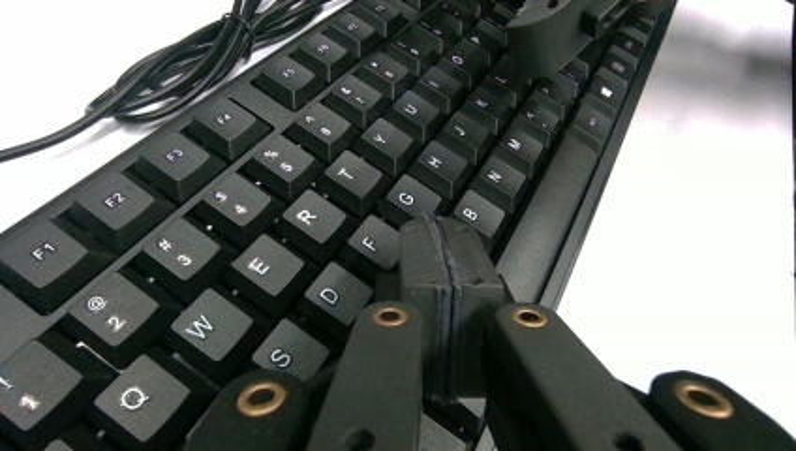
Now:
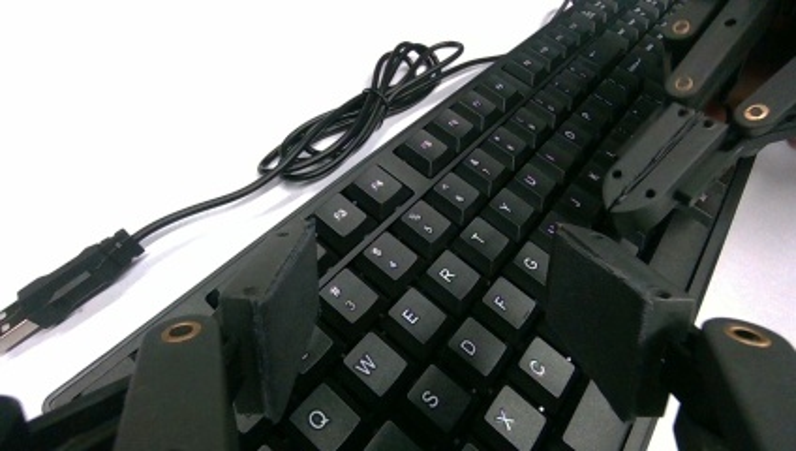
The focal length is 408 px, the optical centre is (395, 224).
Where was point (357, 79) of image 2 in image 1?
[221, 7]
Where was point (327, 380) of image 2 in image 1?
[150, 351]
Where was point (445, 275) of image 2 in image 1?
[305, 217]
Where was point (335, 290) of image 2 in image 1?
[164, 244]
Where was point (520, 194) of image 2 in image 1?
[398, 124]
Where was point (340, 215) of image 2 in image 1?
[175, 156]
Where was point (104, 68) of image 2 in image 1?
out of view
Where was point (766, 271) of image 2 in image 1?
[653, 194]
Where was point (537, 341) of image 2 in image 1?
hidden
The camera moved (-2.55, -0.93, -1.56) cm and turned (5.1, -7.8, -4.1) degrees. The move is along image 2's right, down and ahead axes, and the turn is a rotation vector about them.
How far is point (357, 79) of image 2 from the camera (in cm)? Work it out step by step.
In image 1: (221, 7)
Lens distortion: small
Without the rotation = (221, 7) rotated by (-5.1, 7.8, 4.1) degrees = (302, 51)
Parallax in x = 302 - 357 = -55 px
Pixels from centre = 302 - 395 = -93 px
Depth = (focal length * move right - pixels from centre * move ahead) / parallax = (408 * (-2.55) - (-93) * (-1.56)) / (-55) = (-1040.4 - 145.08) / (-55) = -1185.48 / (-55) = 21.6 cm
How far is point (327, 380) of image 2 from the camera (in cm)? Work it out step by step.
In image 1: (150, 351)
Lens distortion: small
Without the rotation = (150, 351) rotated by (-5.1, 7.8, 4.1) degrees = (205, 366)
Parallax in x = 205 - 327 = -122 px
Pixels from centre = 205 - 395 = -190 px
Depth = (focal length * move right - pixels from centre * move ahead) / parallax = (408 * (-2.55) - (-190) * (-1.56)) / (-122) = (-1040.4 - 296.4) / (-122) = -1336.8 / (-122) = 11.0 cm
